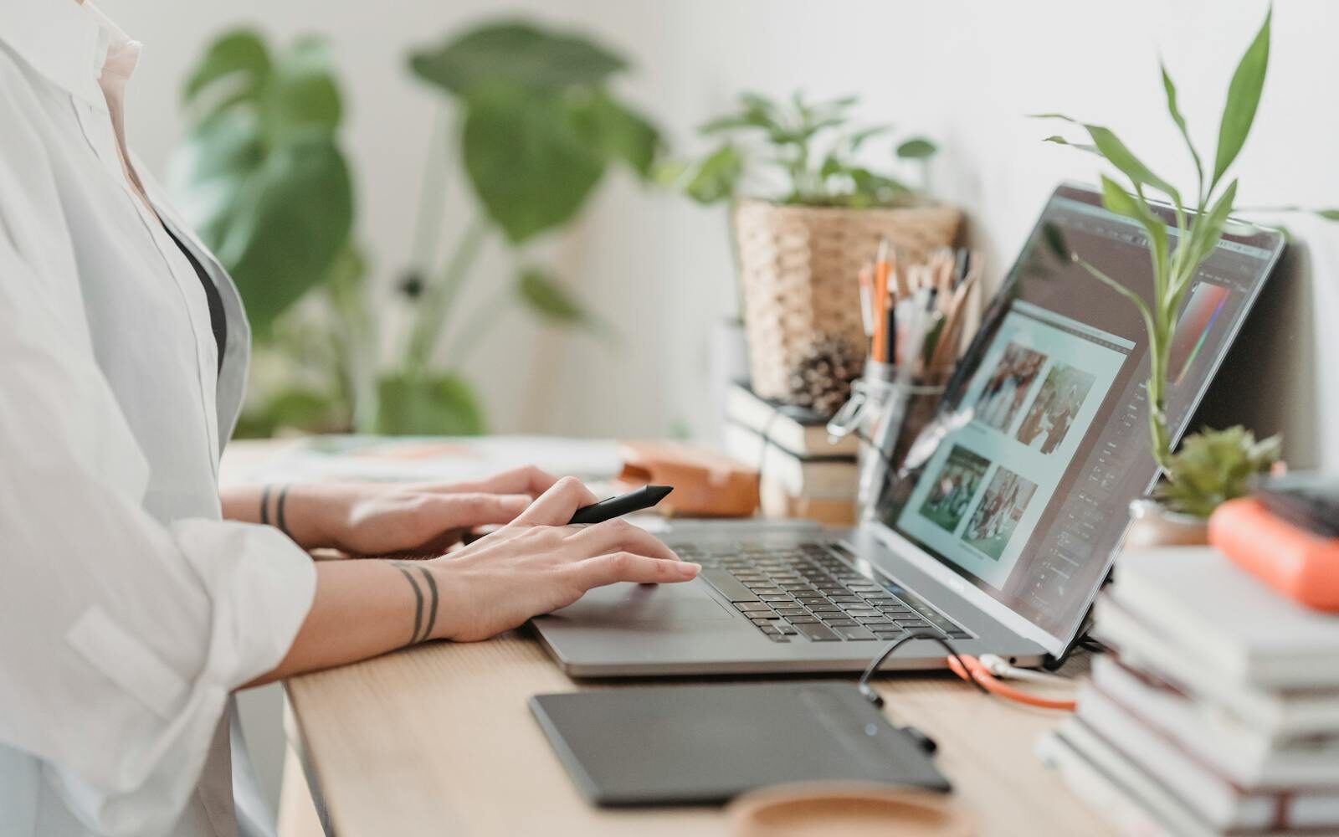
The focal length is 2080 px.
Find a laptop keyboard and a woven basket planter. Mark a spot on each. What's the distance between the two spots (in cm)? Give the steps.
Laptop keyboard: at (813, 595), depth ≈ 109.5 cm
Woven basket planter: at (817, 274), depth ≈ 131.4 cm
Difference in the image plane ≈ 18.5 cm
Depth difference = 131.4 - 109.5 = 21.9 cm
Straight-line distance = √(difference in the image plane² + depth difference²) = √(18.5² + 21.9²) = 28.7 cm
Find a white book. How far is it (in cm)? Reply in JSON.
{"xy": [794, 466], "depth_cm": 128.7}
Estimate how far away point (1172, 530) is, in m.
0.930
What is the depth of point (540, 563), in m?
1.051
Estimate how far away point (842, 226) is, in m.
1.305
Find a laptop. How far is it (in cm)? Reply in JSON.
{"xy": [961, 490], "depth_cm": 116.0}
